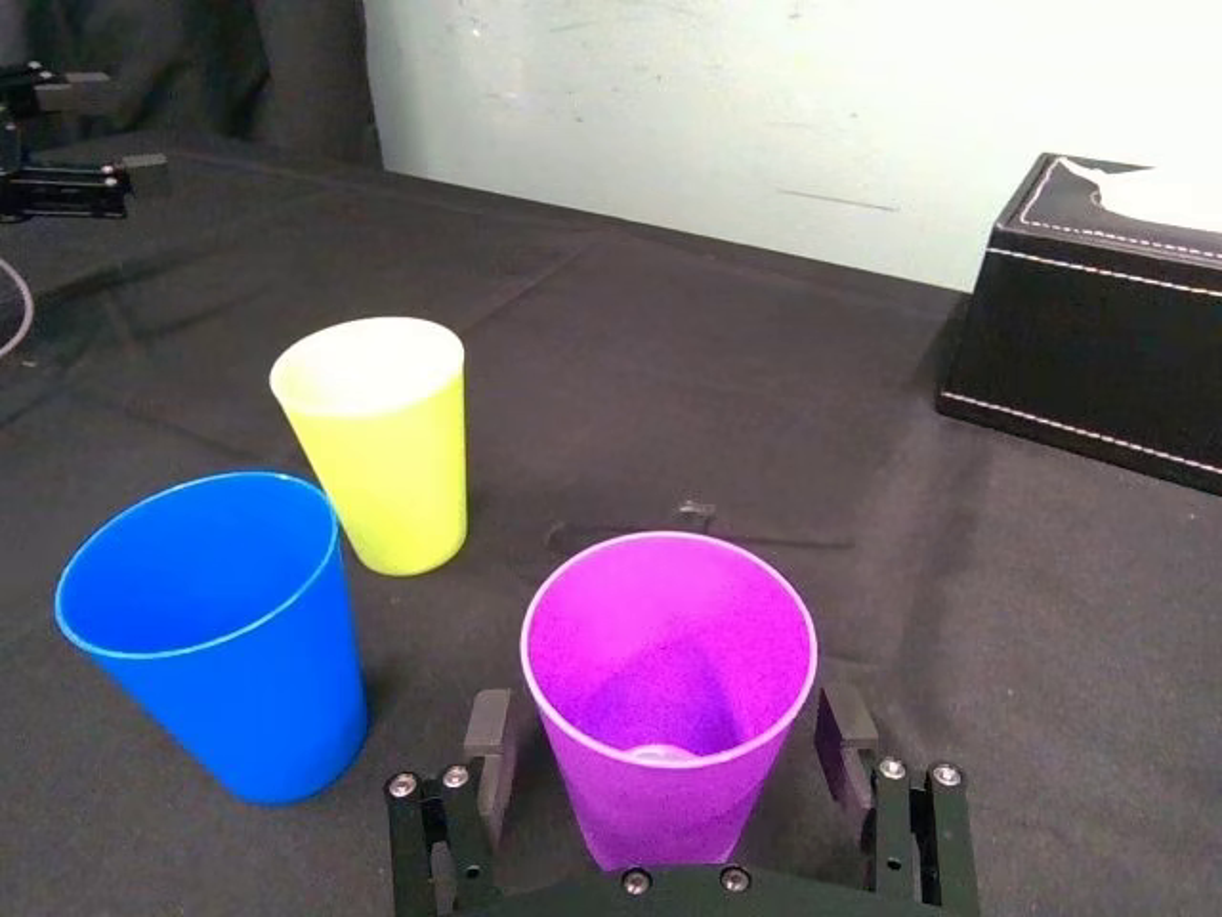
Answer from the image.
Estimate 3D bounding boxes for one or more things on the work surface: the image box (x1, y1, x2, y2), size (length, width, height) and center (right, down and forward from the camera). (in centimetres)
purple plastic cup: [521, 531, 817, 869], [6.3, 6.1, 8.2], [1.4, 7.0, 18.7] cm
blue plastic cup: [55, 472, 367, 804], [6.3, 6.1, 8.2], [-10.0, 5.5, 20.8] cm

